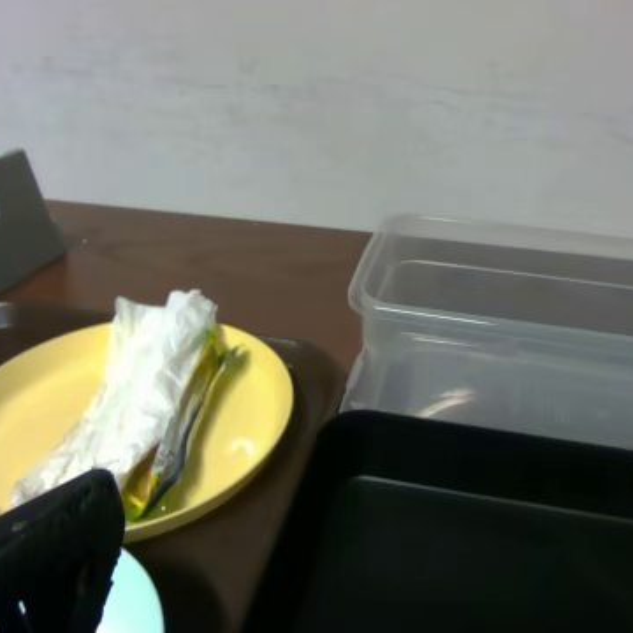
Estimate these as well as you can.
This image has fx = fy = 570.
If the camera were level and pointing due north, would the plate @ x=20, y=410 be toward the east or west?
West.

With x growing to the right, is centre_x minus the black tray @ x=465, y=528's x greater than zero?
No.

